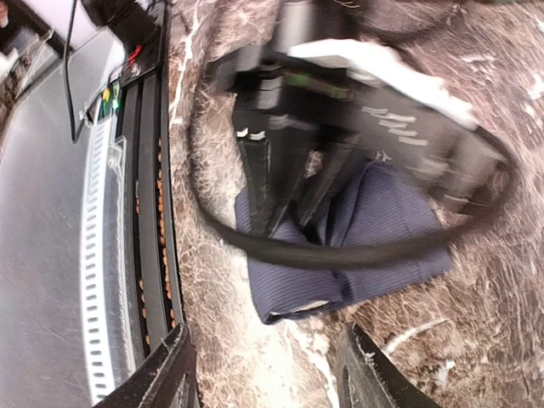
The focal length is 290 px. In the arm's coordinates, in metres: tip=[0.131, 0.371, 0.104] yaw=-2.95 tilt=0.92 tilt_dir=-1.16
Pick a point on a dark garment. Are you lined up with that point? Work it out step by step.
Dark garment: at (378, 208)
Spot straight below the gripper: (305, 342)
Gap right in the image: about 0.056 m
Gap up in the image: about 0.082 m
Image right, in the arm's axes = (cos(yaw), sin(yaw)) = (cos(-2.95), sin(-2.95)) = (-0.982, -0.190)
Image up, in the arm's axes = (-sin(yaw), cos(yaw)) = (0.190, -0.982)
Move = gap right * image right + gap up * image up = 0.056 * (-0.982, -0.190) + 0.082 * (0.190, -0.982) = (-0.039, -0.091) m
Target = tip + move = (0.131, 0.371) + (-0.039, -0.091) = (0.092, 0.280) m
Distance to move = sqrt((-0.039)^2 + (-0.091)^2) = 0.099 m
Lined up (within 0.02 m)? 0.099 >= 0.02, so no
